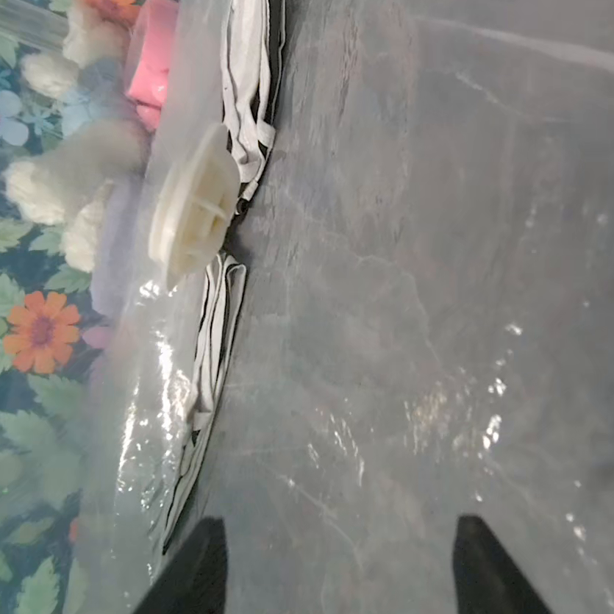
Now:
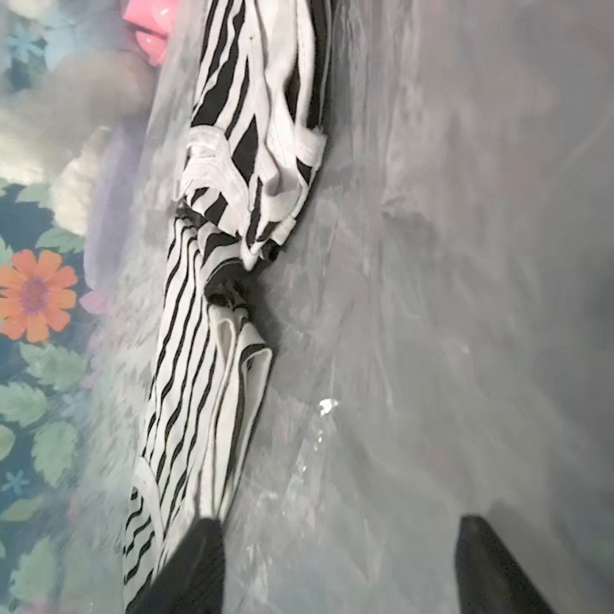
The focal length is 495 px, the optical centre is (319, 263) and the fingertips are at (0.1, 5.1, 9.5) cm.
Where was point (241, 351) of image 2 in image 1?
[226, 269]
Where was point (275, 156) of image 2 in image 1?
[244, 145]
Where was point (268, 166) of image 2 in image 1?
[239, 151]
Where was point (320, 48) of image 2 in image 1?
[273, 79]
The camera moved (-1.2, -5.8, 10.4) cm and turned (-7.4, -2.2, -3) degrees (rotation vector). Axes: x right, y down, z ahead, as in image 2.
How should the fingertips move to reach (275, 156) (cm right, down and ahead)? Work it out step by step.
In image 1: (244, 145)
Lens distortion: small, but non-square pixels can throw off triangulation
Depth: about 21.7 cm
Right of the camera: about -1.9 cm
Down from the camera: about -4.4 cm
From the fingertips = (right, down, depth) - fingertips = (-1.9, -4.4, 21.7) - (0.1, 5.1, 9.5) = (-2.0, -9.5, 12.2) cm
Would closing now pinch that exact spot? no
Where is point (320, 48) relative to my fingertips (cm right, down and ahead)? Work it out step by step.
In image 1: (273, 79)
Lens distortion: small, but non-square pixels can throw off triangulation
Depth: about 19.8 cm
Right of the camera: about 0.0 cm
Down from the camera: about -8.0 cm
From the fingertips = (right, down, depth) - fingertips = (0.0, -8.0, 19.8) - (0.1, 5.1, 9.5) = (-0.1, -13.1, 10.3) cm
Would closing now pinch that exact spot? no
